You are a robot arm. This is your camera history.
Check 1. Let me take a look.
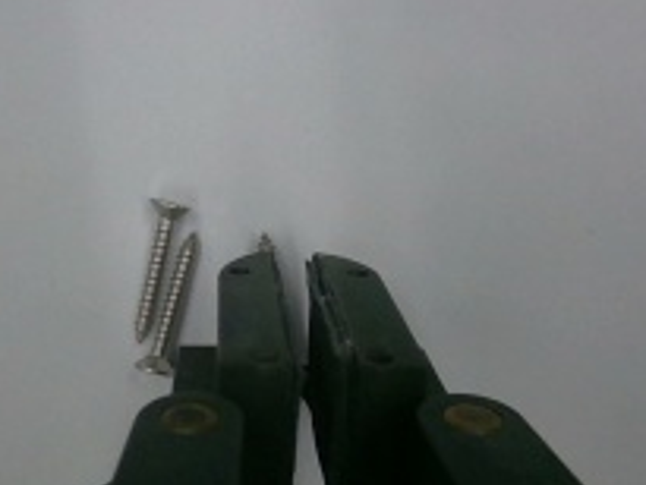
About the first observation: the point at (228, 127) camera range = 4.7 inches.
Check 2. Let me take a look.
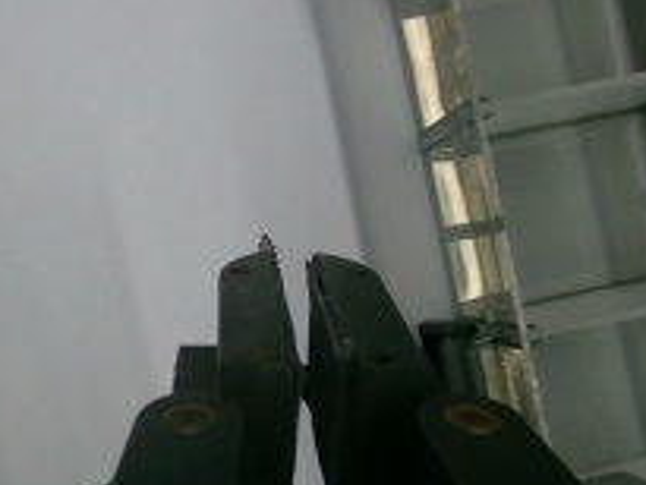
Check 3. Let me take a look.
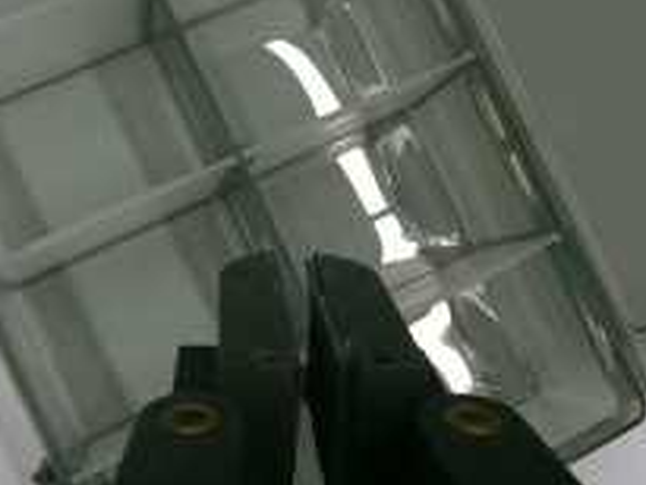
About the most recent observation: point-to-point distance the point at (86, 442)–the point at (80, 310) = 1.4 inches.
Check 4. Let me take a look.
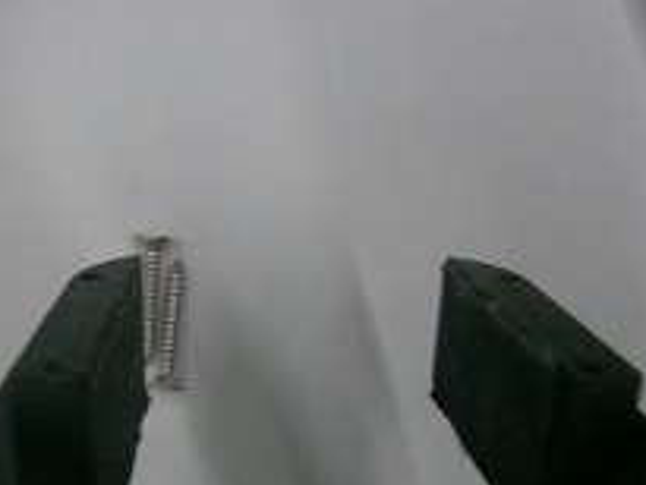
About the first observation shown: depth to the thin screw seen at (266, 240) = 4.6 inches.
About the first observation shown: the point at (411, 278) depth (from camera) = 4.7 inches.
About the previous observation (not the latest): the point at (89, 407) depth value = 6.9 inches.
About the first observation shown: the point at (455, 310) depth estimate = 4.7 inches.
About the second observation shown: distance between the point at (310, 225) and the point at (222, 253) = 1.0 inches.
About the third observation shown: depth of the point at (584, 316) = 6.9 inches.
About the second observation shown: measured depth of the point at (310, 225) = 7.2 inches.
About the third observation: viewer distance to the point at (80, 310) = 7.0 inches.
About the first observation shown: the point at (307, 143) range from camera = 4.7 inches.
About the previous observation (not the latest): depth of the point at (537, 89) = 8.6 inches.
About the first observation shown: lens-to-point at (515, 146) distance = 4.8 inches.
